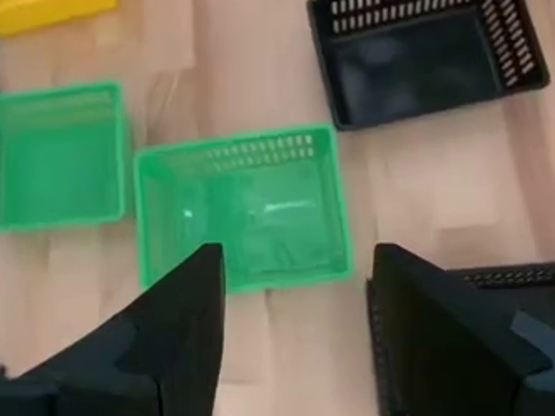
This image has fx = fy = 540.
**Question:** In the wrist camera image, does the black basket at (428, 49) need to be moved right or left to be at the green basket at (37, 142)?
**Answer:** Left.

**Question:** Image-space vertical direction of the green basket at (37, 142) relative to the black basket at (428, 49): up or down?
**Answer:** Down.

